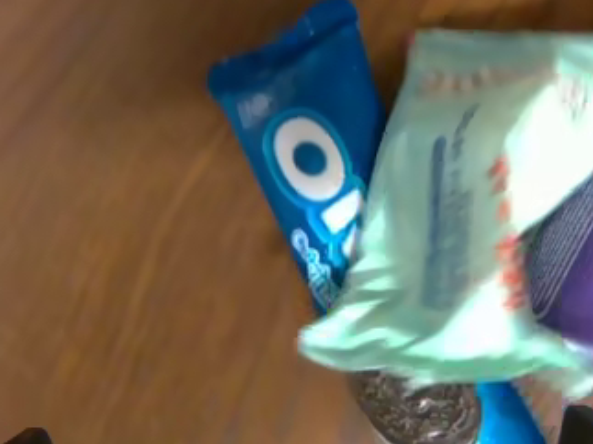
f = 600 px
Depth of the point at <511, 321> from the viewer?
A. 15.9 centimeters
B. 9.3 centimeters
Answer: A.
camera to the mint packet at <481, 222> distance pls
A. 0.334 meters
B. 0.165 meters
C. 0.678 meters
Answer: B.
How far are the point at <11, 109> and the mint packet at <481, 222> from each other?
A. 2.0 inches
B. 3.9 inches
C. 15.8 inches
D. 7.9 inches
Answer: D.
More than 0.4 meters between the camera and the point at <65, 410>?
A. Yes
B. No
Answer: B.
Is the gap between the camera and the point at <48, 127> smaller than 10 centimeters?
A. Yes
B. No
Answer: B.
